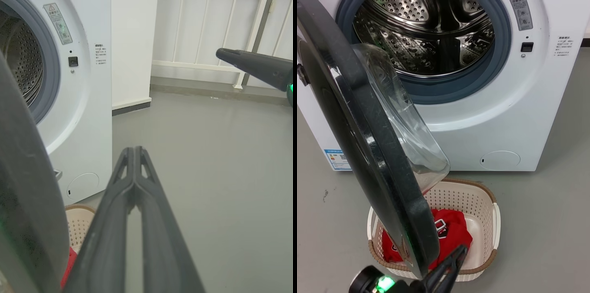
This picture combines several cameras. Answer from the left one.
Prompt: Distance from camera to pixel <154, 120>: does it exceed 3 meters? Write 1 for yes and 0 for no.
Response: 0

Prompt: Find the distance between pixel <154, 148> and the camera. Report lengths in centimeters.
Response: 104.5 centimeters

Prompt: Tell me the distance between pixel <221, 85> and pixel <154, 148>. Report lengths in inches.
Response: 48.7 inches

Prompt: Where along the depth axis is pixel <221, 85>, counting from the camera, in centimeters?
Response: 190.2 centimeters

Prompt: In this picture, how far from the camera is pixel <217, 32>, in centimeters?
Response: 168.1 centimeters

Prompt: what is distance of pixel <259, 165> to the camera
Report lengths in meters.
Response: 0.981 meters

